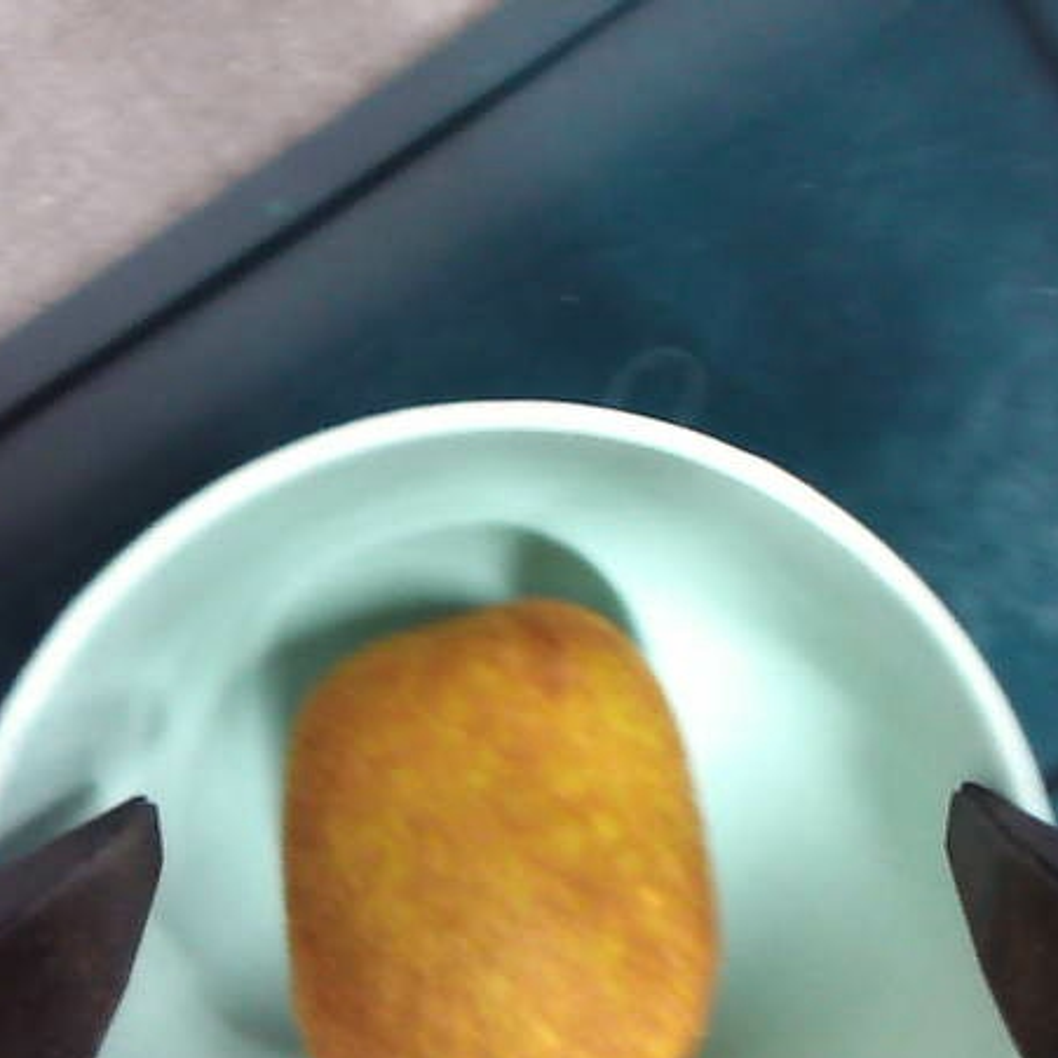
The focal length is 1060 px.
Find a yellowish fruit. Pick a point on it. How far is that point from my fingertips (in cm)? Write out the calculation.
Where the fingertips would meet: at (568, 820), depth ≈ 12.3 cm
Yellowish fruit: at (498, 857), depth ≈ 12.5 cm
Forward = object depth - fingertip depth = 12.5 - 12.3 = 0.2 cm
Right of the fingertips ≈ -0.8 cm
Down from the fingertips ≈ 0.5 cm
Total distance = sqrt(forward^2 + right^2 + down^2) = sqrt(0.2^2 + (-0.8)^2 + 0.5^2) = 1.0 cm
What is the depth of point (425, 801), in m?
0.127
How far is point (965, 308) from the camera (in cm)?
17.7
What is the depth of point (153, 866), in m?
0.121
